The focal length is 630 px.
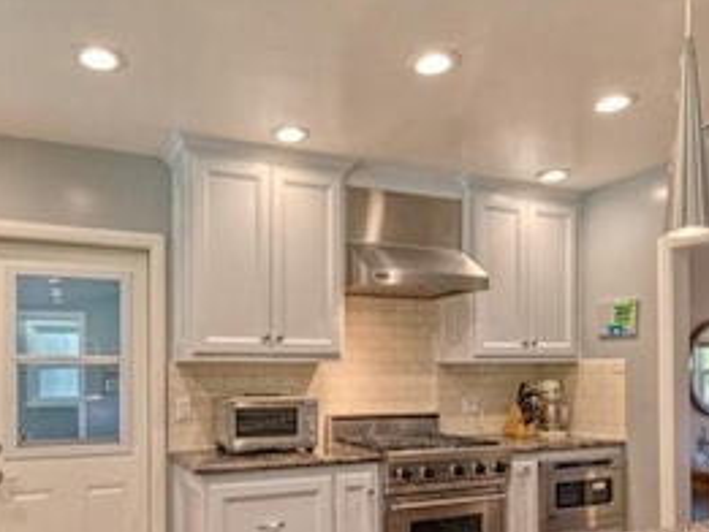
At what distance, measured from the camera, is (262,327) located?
3.06 metres

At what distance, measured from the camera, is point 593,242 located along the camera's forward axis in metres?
4.05

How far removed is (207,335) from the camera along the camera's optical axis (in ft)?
9.61

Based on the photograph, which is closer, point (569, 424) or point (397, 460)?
point (397, 460)

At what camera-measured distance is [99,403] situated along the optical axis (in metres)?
2.96

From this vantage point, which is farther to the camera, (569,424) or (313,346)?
(569,424)

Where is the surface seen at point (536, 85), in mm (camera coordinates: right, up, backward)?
(672, 655, -2659)

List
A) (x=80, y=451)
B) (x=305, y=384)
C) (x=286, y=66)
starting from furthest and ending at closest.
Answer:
(x=305, y=384), (x=80, y=451), (x=286, y=66)

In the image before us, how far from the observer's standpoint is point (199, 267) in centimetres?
296

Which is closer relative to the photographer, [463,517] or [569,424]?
[463,517]

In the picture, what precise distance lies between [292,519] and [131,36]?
202 cm

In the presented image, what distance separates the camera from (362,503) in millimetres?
2866

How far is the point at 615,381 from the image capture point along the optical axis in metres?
3.76

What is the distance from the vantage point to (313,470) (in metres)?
2.79

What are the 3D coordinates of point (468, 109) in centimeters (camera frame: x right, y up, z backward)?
(45, 62, -287)

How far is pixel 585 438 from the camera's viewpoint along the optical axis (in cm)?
377

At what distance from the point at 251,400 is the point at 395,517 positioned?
889 millimetres

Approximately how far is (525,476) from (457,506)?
0.48 m

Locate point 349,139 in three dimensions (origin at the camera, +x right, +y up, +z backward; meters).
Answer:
(-0.05, 0.56, -3.15)

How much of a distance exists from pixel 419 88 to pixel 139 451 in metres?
2.09

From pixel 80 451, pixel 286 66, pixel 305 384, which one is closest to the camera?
pixel 286 66

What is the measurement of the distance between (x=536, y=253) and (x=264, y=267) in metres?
1.74

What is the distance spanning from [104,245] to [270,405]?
1.13m
